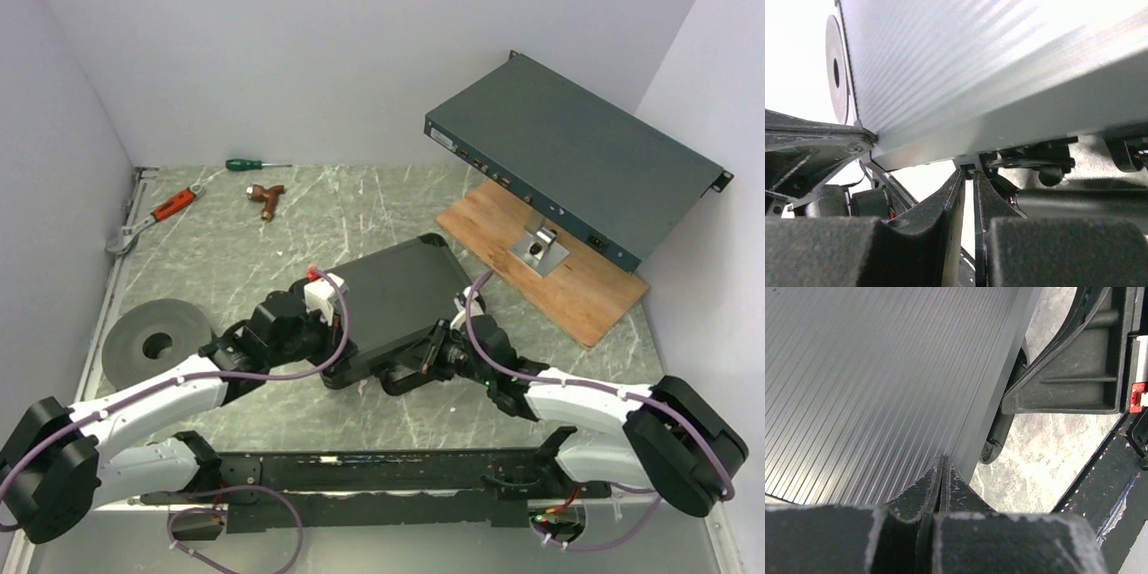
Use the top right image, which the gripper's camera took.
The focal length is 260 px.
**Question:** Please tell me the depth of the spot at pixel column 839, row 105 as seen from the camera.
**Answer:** 50.8 cm.

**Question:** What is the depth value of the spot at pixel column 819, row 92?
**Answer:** 66.5 cm.

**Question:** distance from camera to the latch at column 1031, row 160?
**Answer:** 13.1 cm.

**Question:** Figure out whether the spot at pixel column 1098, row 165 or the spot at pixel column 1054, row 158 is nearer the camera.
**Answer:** The spot at pixel column 1054, row 158.

